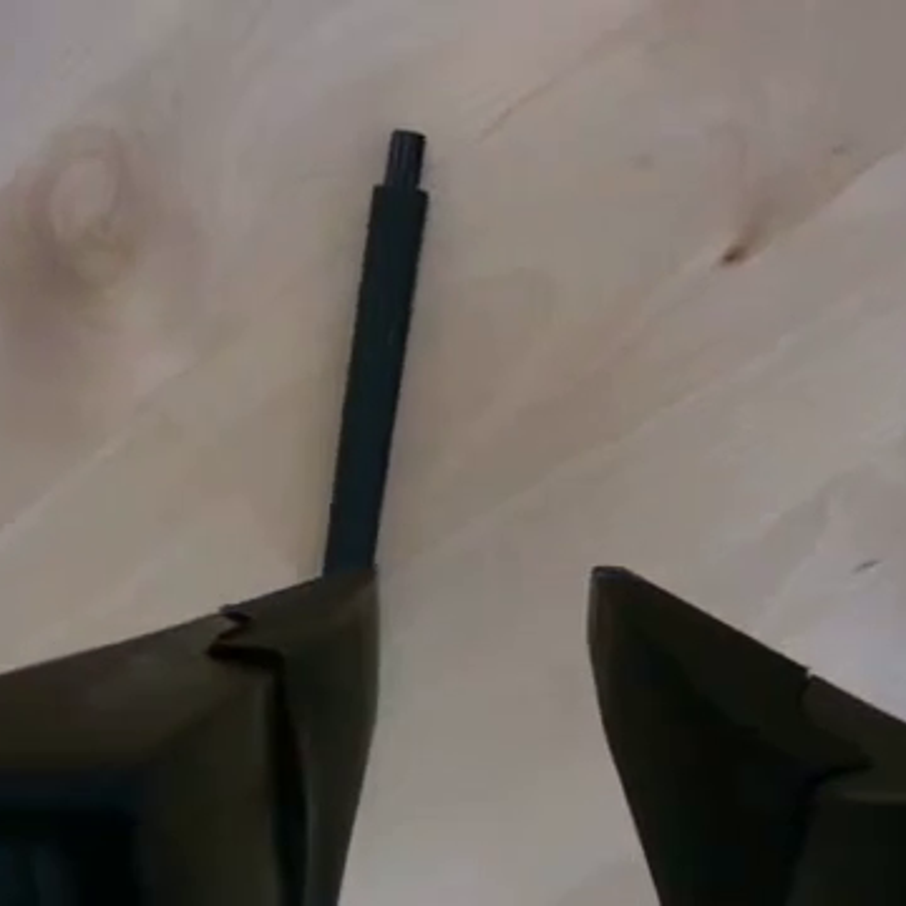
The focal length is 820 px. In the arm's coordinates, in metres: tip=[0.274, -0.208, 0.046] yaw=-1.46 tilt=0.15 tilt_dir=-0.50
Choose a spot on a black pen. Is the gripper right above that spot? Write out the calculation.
Black pen: pixel (376, 353)
Spot straight below the gripper: (414, 499)
Gap right in the image: about -0.008 m
Gap up in the image: about 0.028 m
Image right, in the arm's axes = (cos(yaw), sin(yaw)) = (cos(-1.46), sin(-1.46)) = (0.111, -0.994)
Image up, in the arm's axes = (-sin(yaw), cos(yaw)) = (0.994, 0.111)
Move = gap right * image right + gap up * image up = -0.008 * (0.111, -0.994) + 0.028 * (0.994, 0.111) = (0.027, 0.011) m
Target = tip + move = (0.274, -0.208) + (0.027, 0.011) = (0.301, -0.197) m
Length of the move = sqrt(0.027^2 + 0.011^2) = 0.029 m
Lined up (within 0.02 m)? 0.029 >= 0.02, so no
